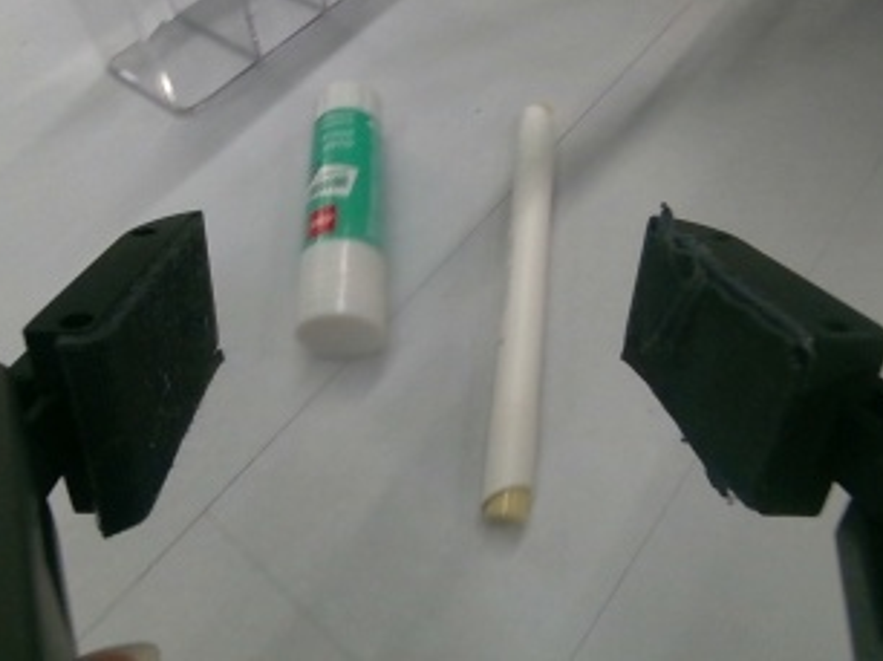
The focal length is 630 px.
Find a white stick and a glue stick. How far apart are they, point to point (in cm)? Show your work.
White stick: pixel (517, 362), depth ≈ 17.3 cm
Glue stick: pixel (341, 330), depth ≈ 17.5 cm
Offset across the image ≈ 4.9 cm
Depth offset = 17.5 − 17.3 = 0.2 cm
Total distance = √(offset across the image² + depth offset²) = √(4.9² + 0.2²) = 4.9 cm
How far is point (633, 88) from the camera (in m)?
0.240
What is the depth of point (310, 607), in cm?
15.3
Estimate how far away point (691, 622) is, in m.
0.144
